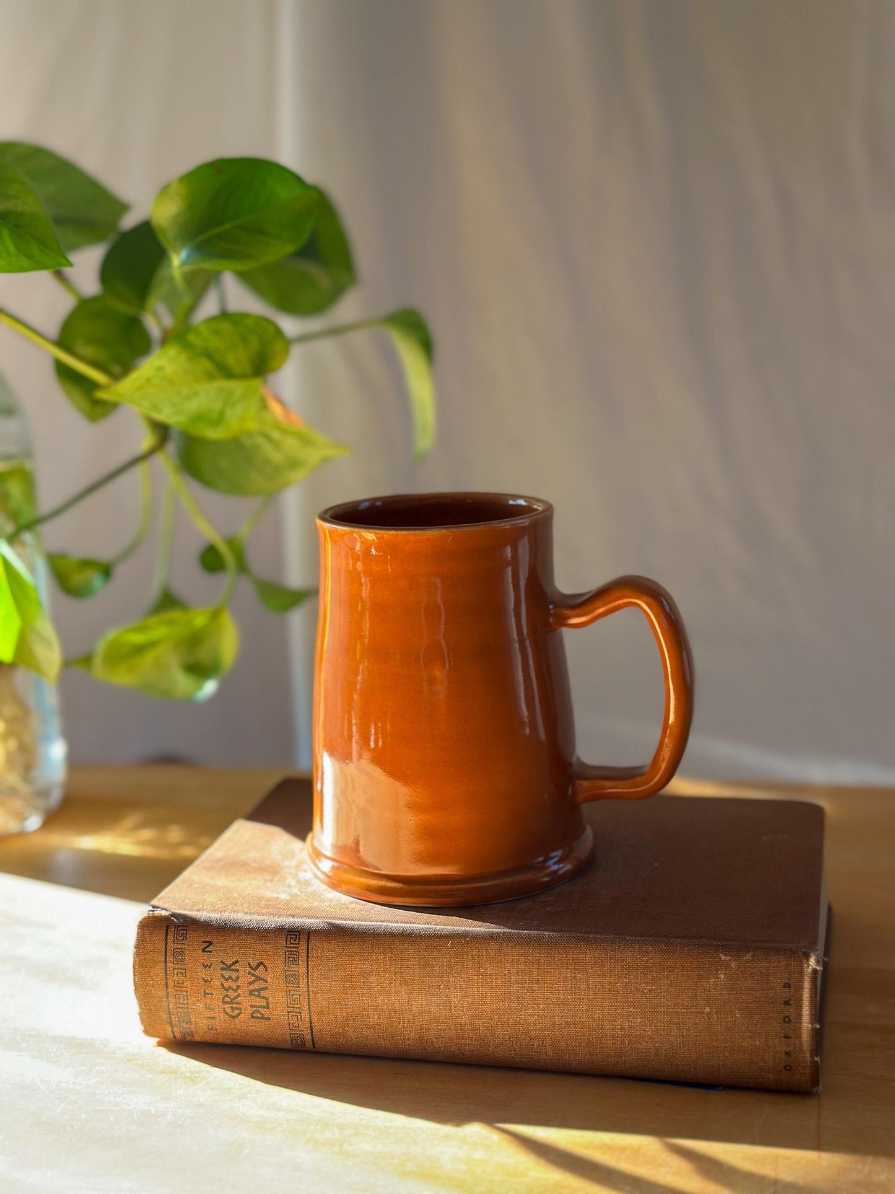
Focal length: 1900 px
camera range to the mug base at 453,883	23.6 inches
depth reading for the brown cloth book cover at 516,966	22.7 inches
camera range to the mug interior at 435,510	25.8 inches
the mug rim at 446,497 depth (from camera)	25.7 inches
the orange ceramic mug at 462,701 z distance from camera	23.4 inches
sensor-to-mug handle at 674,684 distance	23.7 inches
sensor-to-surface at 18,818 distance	31.5 inches
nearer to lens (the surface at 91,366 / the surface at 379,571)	the surface at 379,571
